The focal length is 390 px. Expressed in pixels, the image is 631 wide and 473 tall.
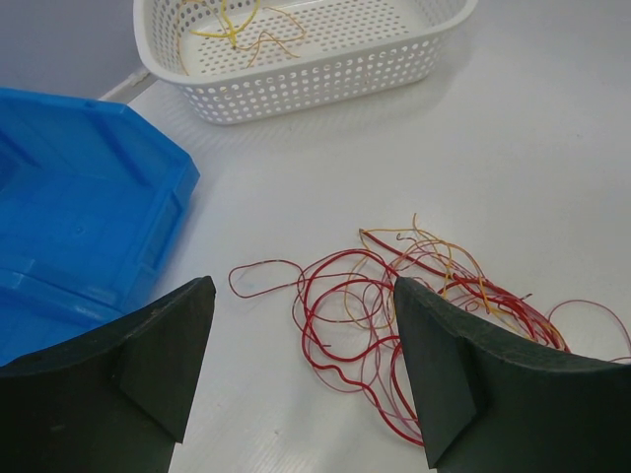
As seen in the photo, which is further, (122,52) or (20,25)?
(122,52)

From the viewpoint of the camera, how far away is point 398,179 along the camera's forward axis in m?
0.40

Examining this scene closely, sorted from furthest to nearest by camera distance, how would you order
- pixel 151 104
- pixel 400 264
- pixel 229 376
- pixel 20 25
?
1. pixel 151 104
2. pixel 20 25
3. pixel 400 264
4. pixel 229 376

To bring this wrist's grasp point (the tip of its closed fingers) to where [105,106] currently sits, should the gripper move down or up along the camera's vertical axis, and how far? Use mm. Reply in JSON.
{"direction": "up", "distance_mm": 127}

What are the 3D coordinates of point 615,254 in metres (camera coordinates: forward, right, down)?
(0.347, 0.271, 0.011)

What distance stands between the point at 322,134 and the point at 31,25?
1.043 feet

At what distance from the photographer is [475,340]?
0.270 ft

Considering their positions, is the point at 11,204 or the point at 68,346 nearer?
the point at 68,346

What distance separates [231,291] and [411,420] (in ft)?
0.61

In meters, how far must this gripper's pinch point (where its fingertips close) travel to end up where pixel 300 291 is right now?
0.20

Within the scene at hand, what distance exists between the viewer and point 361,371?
12.40 inches

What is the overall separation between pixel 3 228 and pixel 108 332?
412 mm

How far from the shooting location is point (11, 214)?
1.317 ft

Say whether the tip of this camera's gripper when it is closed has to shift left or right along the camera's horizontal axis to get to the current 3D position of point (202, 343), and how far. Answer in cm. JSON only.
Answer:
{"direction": "left", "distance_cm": 3.5}

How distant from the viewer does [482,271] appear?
1.140 feet

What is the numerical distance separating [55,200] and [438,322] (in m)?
0.44

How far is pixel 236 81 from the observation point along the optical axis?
0.36m

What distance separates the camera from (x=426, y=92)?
0.45 meters

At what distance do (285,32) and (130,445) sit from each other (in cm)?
53.1

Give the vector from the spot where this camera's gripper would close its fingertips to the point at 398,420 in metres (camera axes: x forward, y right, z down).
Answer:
(0.148, 0.068, 0.122)

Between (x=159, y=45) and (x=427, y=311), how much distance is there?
1.470 feet

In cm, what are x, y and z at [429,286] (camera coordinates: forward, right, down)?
(34.4, 9.9, 3.9)

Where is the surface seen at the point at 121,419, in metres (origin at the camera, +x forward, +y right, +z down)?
(0.080, -0.041, 0.037)

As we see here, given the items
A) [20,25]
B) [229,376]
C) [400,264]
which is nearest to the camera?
[229,376]

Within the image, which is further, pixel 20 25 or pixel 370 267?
pixel 20 25

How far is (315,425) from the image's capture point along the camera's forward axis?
11.77 inches

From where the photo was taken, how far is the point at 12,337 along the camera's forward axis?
33.9cm
